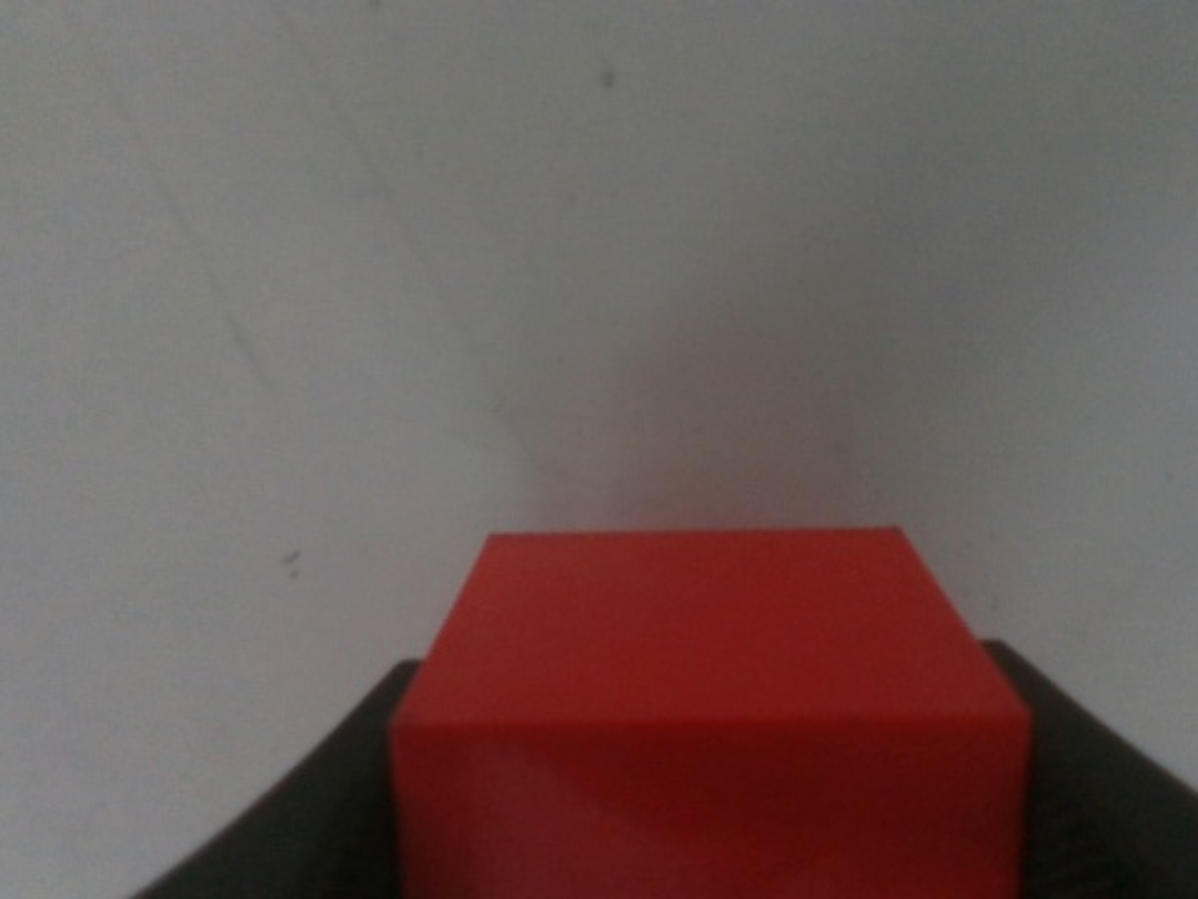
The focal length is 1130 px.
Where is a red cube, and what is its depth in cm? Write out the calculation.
Pixel: (712, 712)
Endpoints: (395, 714), (1027, 714)
Apparent size = 1027 − 395 = 632 px
Real size ≈ 5.5 cm
Depth = focal length × real size ÷ apparent size = 1130 × 5.5 ÷ 632 = 9.8 cm
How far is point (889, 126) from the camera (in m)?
0.158
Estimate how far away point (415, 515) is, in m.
0.159
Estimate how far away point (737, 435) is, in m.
0.163
